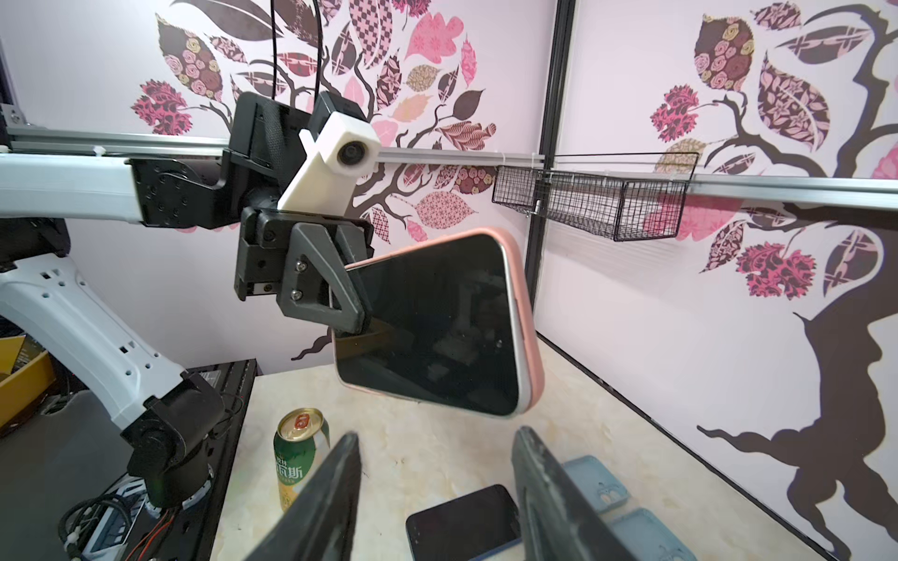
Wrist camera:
> Is the pink phone case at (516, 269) leftward or rightward of the gripper?
Right.
> how far do I still have to push forward to be even with the pink phone case
Around 4.4 centimeters.
> How far above or below the gripper's pointing line is the pink phone case in the wrist camera image?
Up by 3.3 centimeters.
